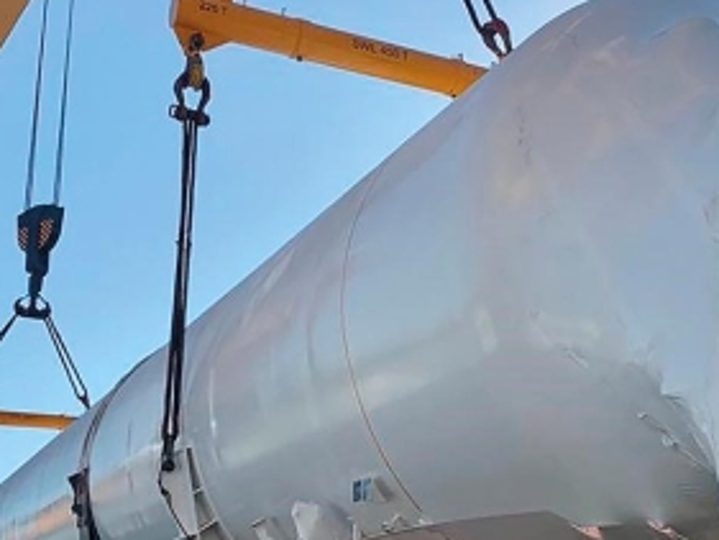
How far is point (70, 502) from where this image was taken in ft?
41.9

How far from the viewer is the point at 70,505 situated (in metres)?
12.8

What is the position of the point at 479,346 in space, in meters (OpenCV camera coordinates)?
(0.58, 0.37, 5.68)

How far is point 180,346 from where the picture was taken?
9.30 metres

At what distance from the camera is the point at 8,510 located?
16.4 meters

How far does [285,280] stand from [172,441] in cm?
209

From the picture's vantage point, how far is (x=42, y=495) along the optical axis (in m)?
14.3

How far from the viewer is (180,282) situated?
9547 millimetres

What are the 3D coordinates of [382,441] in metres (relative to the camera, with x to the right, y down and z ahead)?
(0.13, 0.96, 6.61)

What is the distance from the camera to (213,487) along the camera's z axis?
8.84 metres

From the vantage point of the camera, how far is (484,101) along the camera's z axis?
6.16m

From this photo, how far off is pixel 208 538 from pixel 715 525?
496cm

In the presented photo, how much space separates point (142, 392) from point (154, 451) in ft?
3.44

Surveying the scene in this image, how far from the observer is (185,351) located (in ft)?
32.8

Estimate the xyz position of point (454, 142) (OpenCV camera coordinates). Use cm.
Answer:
(51, -68, 628)
